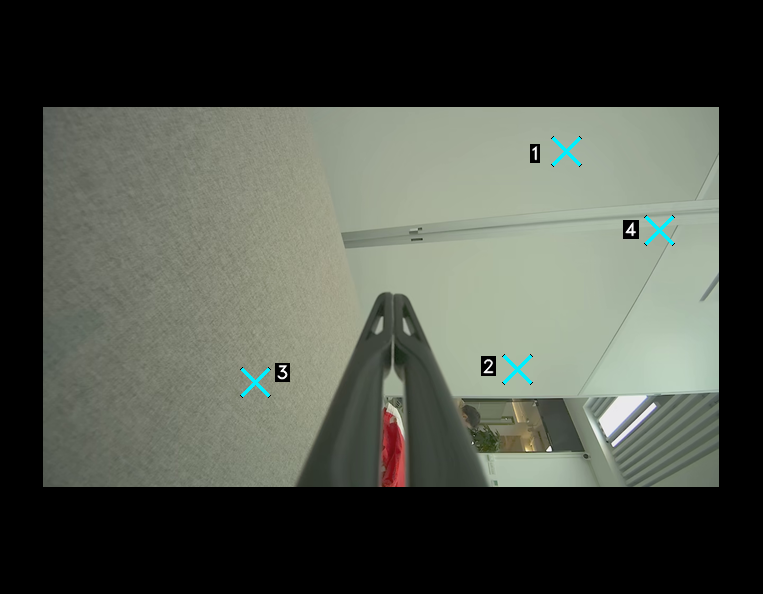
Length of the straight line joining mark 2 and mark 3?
43.6 inches
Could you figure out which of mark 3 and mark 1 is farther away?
Mark 1
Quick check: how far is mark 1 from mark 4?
14.5 inches
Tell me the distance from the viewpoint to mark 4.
25.6 inches
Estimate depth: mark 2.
40.9 inches
